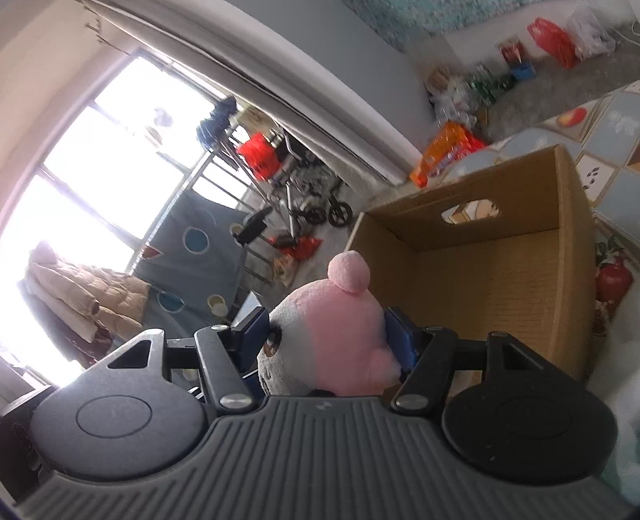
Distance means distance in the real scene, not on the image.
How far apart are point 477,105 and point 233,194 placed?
2.154 metres

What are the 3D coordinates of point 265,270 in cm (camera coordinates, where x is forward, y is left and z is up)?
(251.5, 49.1, -16.5)

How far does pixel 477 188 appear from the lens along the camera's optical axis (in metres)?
0.328

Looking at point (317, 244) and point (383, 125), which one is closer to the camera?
point (383, 125)

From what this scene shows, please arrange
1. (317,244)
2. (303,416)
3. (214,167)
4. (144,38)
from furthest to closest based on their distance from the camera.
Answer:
(214,167) > (317,244) > (144,38) > (303,416)

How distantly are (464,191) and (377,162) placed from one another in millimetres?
1311

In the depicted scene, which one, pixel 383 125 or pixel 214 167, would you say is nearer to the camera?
pixel 383 125

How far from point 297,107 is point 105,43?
2447mm

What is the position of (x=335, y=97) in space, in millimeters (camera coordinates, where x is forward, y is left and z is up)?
(1421, -62, 800)

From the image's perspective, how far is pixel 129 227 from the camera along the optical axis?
2304 mm

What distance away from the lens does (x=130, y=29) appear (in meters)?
1.124

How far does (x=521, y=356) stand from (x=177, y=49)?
6.201 feet

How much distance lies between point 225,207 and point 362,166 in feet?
4.508

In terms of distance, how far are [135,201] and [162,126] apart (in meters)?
0.787

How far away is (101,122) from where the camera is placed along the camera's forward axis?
215.1cm

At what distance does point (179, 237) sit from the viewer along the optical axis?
227.5 centimetres

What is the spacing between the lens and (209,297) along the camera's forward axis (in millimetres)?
2291

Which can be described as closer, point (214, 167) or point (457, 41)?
point (457, 41)

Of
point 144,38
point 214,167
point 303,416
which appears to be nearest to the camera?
point 303,416

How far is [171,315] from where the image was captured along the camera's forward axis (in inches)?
82.41

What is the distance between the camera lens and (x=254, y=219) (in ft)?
6.996

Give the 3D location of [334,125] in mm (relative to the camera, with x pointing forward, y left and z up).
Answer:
(1487, -58, 662)

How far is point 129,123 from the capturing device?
228.1 centimetres
